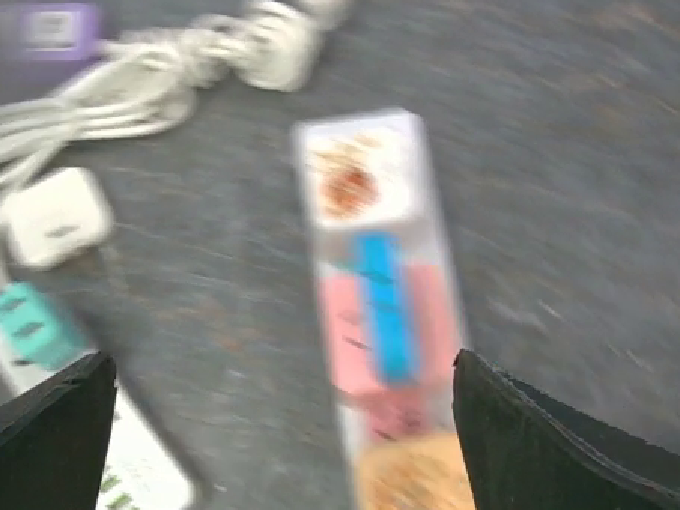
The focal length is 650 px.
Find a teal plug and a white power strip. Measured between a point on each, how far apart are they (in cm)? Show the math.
Teal plug: pixel (42, 334), depth ≈ 34.2 cm
White power strip: pixel (145, 492), depth ≈ 35.9 cm
Offset across the image ≈ 10.2 cm
Depth offset = 35.9 - 34.2 = 1.7 cm
Distance = √(offset across the image² + depth offset²) = √(10.2² + 1.7²) = 10.3 cm
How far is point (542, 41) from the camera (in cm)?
47.0
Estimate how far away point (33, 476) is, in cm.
10.3
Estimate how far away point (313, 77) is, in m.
0.469
